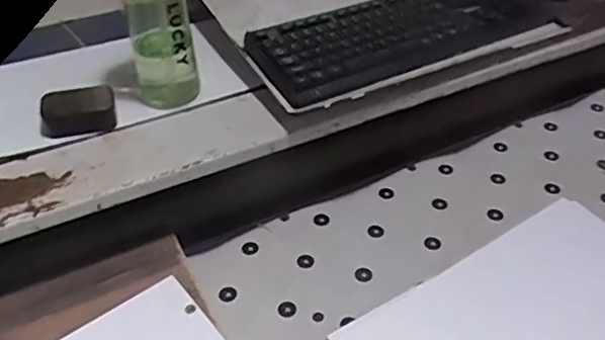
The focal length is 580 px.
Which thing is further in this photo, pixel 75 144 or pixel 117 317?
pixel 75 144

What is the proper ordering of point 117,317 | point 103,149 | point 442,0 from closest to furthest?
point 117,317 → point 103,149 → point 442,0

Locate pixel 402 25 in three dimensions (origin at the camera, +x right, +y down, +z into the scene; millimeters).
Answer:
(129, -186, 746)

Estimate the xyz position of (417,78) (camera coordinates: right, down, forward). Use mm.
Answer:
(133, -106, 671)

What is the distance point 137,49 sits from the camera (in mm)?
687

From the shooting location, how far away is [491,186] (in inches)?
30.50

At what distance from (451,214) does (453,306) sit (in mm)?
118

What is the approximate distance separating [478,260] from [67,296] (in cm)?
46.5

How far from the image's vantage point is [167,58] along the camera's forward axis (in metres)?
0.671

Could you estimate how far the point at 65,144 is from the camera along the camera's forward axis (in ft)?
2.173

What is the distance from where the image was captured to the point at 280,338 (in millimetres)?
611

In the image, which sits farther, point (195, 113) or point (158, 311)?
point (195, 113)

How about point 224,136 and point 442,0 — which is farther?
point 442,0

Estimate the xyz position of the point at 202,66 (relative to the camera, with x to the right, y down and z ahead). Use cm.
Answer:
(-13.9, -14.4, 80.4)

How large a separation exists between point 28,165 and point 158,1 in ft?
0.762

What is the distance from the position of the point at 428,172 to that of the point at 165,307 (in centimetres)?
39.4

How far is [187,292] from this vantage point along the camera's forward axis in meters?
0.633

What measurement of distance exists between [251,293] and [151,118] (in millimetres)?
240

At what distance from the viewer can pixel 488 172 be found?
792 millimetres

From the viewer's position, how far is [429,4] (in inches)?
30.95

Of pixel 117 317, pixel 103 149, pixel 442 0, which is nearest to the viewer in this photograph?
pixel 117 317

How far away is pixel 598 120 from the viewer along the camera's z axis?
0.821 meters

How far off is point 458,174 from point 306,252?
0.248 meters
